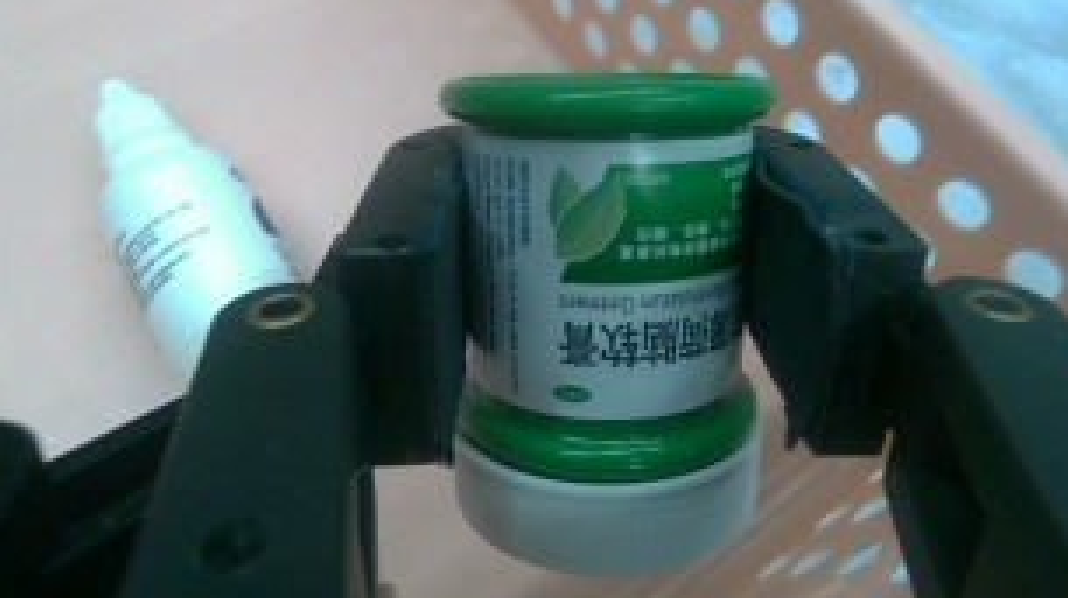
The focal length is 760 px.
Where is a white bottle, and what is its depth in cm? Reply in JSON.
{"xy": [190, 232], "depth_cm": 14.9}
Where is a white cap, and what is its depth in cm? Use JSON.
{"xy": [583, 526], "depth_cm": 8.1}
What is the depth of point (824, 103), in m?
0.138
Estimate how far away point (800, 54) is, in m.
0.138
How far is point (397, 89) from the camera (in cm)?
20.5
